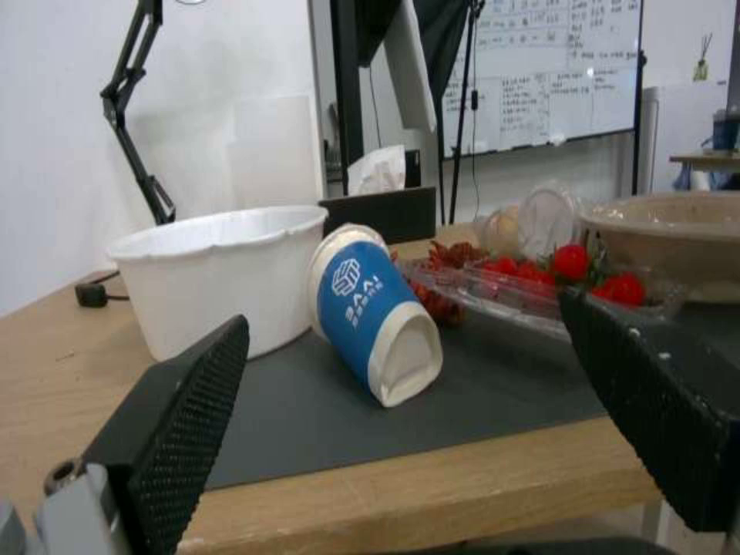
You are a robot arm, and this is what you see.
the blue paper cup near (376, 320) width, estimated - 0.08 m.
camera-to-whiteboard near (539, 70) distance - 2.53 m.
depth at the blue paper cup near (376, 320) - 0.26 m.
